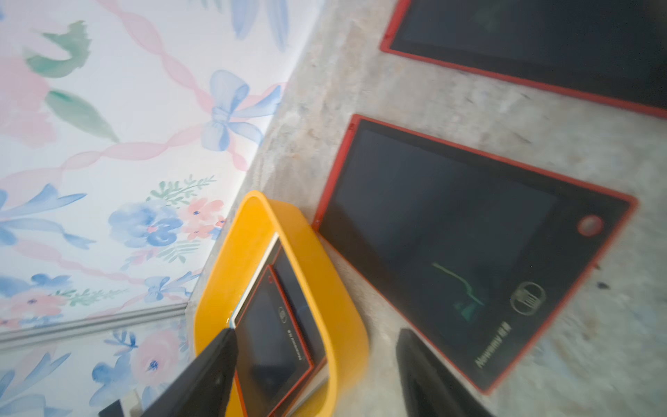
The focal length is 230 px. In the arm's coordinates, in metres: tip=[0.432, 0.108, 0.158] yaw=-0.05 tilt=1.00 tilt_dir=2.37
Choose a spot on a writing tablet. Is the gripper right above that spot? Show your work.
Writing tablet: at (476, 236)
Where the gripper would land: (455, 294)
Offset right in the picture: about 0.017 m
Offset up in the picture: about 0.042 m
Picture right, in the arm's axes = (cos(yaw), sin(yaw)) = (cos(-0.05), sin(-0.05)) = (0.999, -0.050)
Picture up, in the arm's axes = (-sin(yaw), cos(yaw)) = (0.050, 0.999)
Move = offset right * picture right + offset up * picture up = 0.017 * (0.999, -0.050) + 0.042 * (0.050, 0.999) = (0.019, 0.041) m
New position = tip + move = (0.432, 0.108) + (0.019, 0.041) = (0.451, 0.149) m
Distance to move = sqrt(0.019^2 + 0.041^2) = 0.045 m
Lined up (within 0.02 m)? 0.045 >= 0.02, so no
